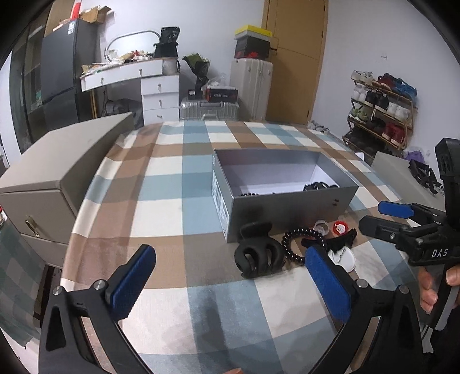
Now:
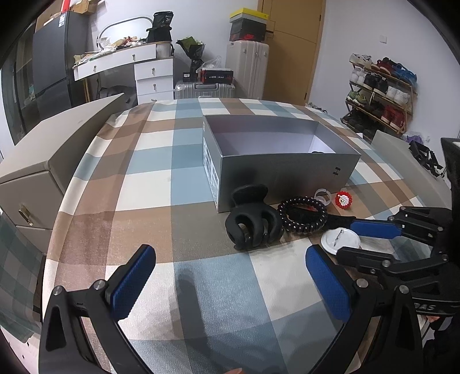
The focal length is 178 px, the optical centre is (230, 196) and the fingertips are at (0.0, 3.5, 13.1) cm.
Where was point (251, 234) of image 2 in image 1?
[256, 264]
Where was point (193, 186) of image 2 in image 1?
[203, 216]
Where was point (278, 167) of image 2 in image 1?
[283, 204]
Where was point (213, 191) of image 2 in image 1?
[222, 223]
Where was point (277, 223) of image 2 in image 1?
[279, 254]
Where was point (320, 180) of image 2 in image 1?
[320, 210]
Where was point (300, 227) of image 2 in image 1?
[300, 258]
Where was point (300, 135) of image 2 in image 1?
[302, 165]
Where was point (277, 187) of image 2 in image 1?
[281, 219]
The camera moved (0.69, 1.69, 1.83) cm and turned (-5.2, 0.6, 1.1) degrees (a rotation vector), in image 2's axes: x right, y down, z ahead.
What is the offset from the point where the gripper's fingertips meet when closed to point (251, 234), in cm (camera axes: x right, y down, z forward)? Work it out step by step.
In image 1: (256, 264)
Lens distortion: too large to triangulate
Depth ≈ 13.9 cm
Right of the camera = (x − centre x) × depth ÷ focal length = (251 − 230) × 13.9 ÷ 178 = 1.6 cm
Down from the camera = (y − centre y) × depth ÷ focal length = (234 − 196) × 13.9 ÷ 178 = 3.0 cm
From the fingertips = (right, down, depth) − fingertips = (1.6, 3.0, 13.9) − (0.0, 3.5, 13.1) = (1.6, -0.5, 0.8) cm
Between the fingers? maybe
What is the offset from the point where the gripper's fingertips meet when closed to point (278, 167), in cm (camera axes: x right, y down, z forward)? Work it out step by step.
In image 1: (283, 204)
Lens distortion: small
Corrected for the turn = (283, 204) rotated by (5.2, -0.6, -1.1) degrees = (281, 187)
Parallax in y = 187 − 167 = 20 px
Pixels from centre = 187 − 196 = -9 px
Depth = (focal length × move down − pixels from centre × move ahead) ÷ parallax = (178 × 1.69 − (-9) × 1.83) ÷ 20 = (300.82 − (-16.47)) ÷ 20 = 317.29 ÷ 20 = 15.9 cm
Right of the camera ≈ 4.4 cm
Down from the camera ≈ -2.7 cm
From the fingertips = (right, down, depth) − fingertips = (4.4, -2.7, 15.9) − (0.0, 3.5, 13.1) = (4.4, -6.2, 2.8) cm
Between the fingers? no
